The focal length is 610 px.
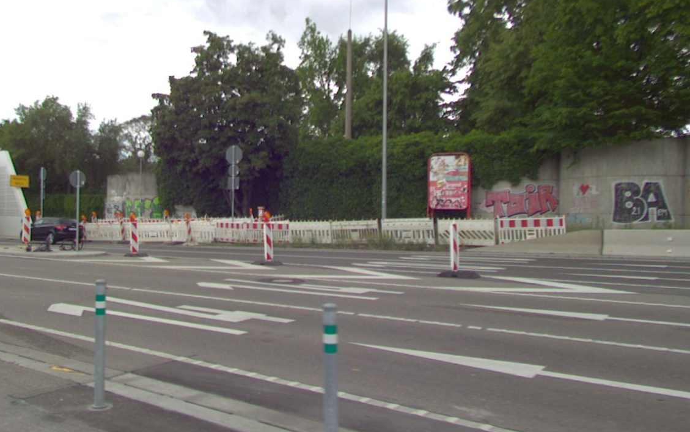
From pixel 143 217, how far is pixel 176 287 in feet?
95.2

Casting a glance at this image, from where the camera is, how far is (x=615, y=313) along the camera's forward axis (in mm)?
9352

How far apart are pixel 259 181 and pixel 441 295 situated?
28069 millimetres

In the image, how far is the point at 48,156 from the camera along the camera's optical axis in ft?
171

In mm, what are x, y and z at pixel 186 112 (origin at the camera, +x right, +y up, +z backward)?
(-8974, 5714, -33643)

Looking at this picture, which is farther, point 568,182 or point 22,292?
point 568,182

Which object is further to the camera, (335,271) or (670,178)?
(670,178)

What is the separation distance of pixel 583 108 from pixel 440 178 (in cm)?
674

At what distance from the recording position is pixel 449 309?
9.51m

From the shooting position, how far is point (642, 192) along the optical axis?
87.1 ft

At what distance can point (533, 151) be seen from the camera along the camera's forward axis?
2818cm

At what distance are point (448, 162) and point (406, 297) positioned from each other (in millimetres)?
20503

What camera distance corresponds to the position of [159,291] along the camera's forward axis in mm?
11215

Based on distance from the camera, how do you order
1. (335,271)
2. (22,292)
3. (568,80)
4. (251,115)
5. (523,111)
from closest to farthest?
(22,292), (335,271), (568,80), (251,115), (523,111)

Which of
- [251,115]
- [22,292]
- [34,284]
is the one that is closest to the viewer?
[22,292]

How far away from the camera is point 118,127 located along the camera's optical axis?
5518 cm

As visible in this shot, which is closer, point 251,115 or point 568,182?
point 568,182

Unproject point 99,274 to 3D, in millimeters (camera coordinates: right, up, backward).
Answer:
(-5987, -1405, -14206)

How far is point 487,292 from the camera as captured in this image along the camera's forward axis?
11.7m

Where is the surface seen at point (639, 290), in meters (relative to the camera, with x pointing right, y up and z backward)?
(5.22, -1.29, -12.13)

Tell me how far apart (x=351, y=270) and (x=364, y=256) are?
22.7 feet

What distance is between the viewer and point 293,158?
34298 mm

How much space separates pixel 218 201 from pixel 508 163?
16752 mm
